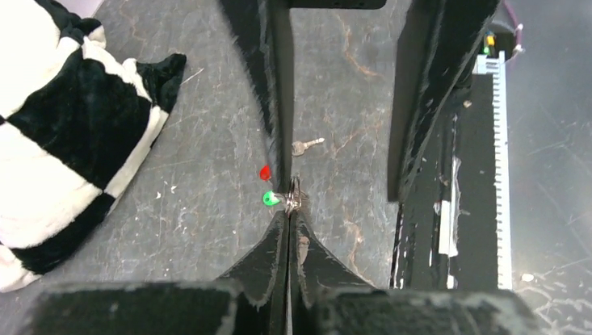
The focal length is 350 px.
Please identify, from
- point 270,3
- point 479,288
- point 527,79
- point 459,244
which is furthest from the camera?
point 527,79

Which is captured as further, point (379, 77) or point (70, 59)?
point (379, 77)

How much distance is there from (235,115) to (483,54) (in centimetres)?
40.7

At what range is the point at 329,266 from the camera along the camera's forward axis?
8.7 cm

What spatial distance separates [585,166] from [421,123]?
0.464 metres

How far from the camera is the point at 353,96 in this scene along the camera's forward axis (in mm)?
555

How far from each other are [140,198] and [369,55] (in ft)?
1.434

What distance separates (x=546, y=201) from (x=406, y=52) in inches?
16.34

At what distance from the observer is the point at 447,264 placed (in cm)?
41.2

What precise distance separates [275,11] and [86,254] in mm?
529

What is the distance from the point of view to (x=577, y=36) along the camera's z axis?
53.5cm

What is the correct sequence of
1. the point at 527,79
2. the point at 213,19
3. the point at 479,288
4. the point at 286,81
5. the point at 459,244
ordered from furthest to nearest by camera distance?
the point at 213,19
the point at 527,79
the point at 459,244
the point at 479,288
the point at 286,81

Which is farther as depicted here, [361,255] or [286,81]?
[361,255]

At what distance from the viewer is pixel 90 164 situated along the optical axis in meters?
0.456

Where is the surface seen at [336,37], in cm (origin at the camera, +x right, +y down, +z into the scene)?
(7.1, -23.1, 62.4)

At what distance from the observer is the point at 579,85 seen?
1.622ft

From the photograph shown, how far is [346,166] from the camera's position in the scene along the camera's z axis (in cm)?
49.8

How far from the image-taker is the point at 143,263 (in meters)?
0.480

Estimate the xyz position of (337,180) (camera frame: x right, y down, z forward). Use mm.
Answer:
(58, 18, 490)

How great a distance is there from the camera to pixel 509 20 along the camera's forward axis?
1.869 ft

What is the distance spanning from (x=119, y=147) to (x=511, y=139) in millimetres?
541

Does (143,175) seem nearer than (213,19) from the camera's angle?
Yes

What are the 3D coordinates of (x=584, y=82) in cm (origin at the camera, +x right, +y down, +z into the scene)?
(40.9, -12.0, 49.5)
